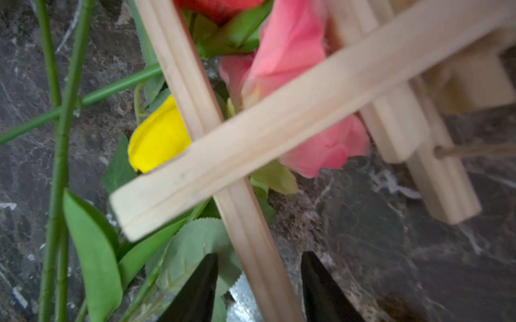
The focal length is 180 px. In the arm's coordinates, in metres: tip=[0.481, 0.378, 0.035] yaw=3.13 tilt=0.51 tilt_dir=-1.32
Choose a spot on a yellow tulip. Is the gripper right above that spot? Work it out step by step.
Yellow tulip: at (160, 139)
Where the gripper would land: (257, 264)
Error right in the picture: about -0.045 m
Error up in the picture: about 0.059 m
Picture right, in the arm's axes = (cos(yaw), sin(yaw)) = (cos(3.13), sin(3.13)) = (-1.000, 0.012)
Picture up, in the arm's axes = (-sin(yaw), cos(yaw)) = (-0.012, -1.000)
Move = error right * picture right + error up * picture up = -0.045 * (-1.000, 0.012) + 0.059 * (-0.012, -1.000) = (0.044, -0.060) m
New position = tip + move = (0.481, 0.378) + (0.044, -0.060) = (0.525, 0.318) m
Distance to move = sqrt(0.044^2 + (-0.060)^2) = 0.074 m
Lined up (within 0.02 m)? 0.074 >= 0.02, so no
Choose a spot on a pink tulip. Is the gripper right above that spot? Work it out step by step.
Pink tulip: at (291, 49)
Where the gripper would land: (257, 264)
Error right in the picture: about 0.016 m
Error up in the picture: about 0.085 m
Picture right, in the arm's axes = (cos(yaw), sin(yaw)) = (cos(3.13), sin(3.13)) = (-1.000, 0.012)
Picture up, in the arm's axes = (-sin(yaw), cos(yaw)) = (-0.012, -1.000)
Move = error right * picture right + error up * picture up = 0.016 * (-1.000, 0.012) + 0.085 * (-0.012, -1.000) = (-0.017, -0.085) m
New position = tip + move = (0.481, 0.378) + (-0.017, -0.085) = (0.464, 0.293) m
Distance to move = sqrt((-0.017)^2 + (-0.085)^2) = 0.087 m
Lined up (within 0.02 m)? 0.087 >= 0.02, so no
